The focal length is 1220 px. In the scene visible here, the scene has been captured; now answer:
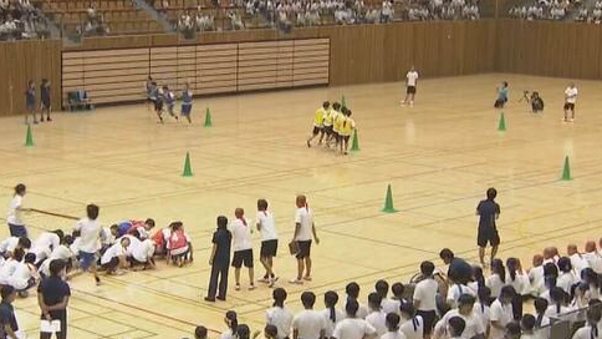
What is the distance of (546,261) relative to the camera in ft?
59.7

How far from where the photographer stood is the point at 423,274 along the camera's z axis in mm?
16909

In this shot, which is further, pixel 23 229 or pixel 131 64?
pixel 131 64

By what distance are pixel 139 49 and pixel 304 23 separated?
960 centimetres

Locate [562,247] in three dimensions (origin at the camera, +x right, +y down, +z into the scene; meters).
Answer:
(5.23, 1.56, 24.66)

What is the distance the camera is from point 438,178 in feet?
107

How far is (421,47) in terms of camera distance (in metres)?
61.2

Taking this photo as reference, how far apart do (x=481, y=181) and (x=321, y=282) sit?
37.0ft

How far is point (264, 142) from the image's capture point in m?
38.5

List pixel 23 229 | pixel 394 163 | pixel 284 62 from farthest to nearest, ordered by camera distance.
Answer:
pixel 284 62 > pixel 394 163 > pixel 23 229

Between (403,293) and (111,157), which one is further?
(111,157)

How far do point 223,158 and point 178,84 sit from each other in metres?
16.5

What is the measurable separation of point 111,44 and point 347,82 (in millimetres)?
13697

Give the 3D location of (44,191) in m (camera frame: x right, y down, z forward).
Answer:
(-6.30, 0.53, 29.62)

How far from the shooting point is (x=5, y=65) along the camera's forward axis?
147ft

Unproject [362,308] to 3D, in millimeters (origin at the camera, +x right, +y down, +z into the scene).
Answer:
(785, 1772, 15596)

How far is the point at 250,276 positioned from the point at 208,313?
177 centimetres

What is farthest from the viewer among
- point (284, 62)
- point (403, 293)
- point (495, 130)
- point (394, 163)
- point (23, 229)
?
point (284, 62)

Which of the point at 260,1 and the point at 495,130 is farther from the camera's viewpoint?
the point at 260,1

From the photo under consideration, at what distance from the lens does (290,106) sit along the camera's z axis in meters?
49.0

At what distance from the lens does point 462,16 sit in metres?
63.9

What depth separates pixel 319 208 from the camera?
28358mm

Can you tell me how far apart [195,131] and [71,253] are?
66.4 ft
